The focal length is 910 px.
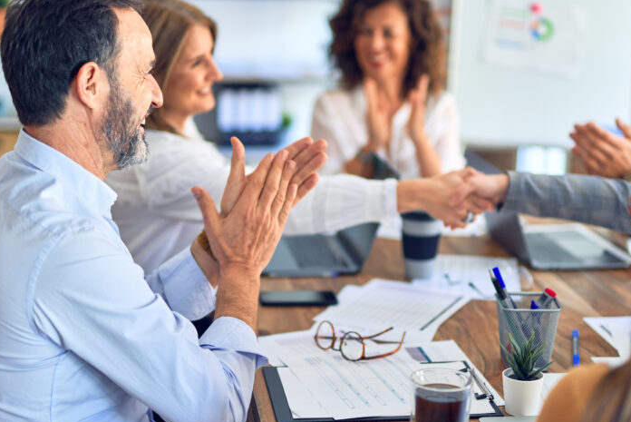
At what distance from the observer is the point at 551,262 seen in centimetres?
212

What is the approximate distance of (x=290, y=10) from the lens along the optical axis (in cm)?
566

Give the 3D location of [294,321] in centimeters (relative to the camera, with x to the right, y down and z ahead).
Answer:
(-4, 21, 175)

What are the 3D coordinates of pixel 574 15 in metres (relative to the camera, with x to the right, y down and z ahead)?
(1.15, -0.87, 4.02)

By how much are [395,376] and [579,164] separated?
1799 millimetres

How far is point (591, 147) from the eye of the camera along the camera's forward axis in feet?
7.75

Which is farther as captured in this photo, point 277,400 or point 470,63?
point 470,63

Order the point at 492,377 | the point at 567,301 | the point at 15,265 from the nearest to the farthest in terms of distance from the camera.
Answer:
1. the point at 15,265
2. the point at 492,377
3. the point at 567,301

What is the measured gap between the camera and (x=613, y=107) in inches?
162

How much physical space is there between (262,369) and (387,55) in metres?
2.03

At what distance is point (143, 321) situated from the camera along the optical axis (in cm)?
123

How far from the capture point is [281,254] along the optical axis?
2.22 m

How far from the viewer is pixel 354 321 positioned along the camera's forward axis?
5.67 ft

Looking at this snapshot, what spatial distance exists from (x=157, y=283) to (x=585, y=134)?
1.23 m

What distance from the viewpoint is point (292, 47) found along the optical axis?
5719 millimetres

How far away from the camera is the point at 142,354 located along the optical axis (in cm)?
123

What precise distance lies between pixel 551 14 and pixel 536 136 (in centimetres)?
56

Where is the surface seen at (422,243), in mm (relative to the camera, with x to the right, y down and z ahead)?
(237, 73, 2014)

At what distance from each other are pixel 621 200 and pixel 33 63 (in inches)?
52.8

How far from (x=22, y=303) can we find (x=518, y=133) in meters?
3.34

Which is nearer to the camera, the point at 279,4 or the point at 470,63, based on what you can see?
the point at 470,63

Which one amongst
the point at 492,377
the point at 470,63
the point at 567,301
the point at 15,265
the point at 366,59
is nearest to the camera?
the point at 15,265

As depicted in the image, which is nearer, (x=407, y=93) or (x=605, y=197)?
(x=605, y=197)
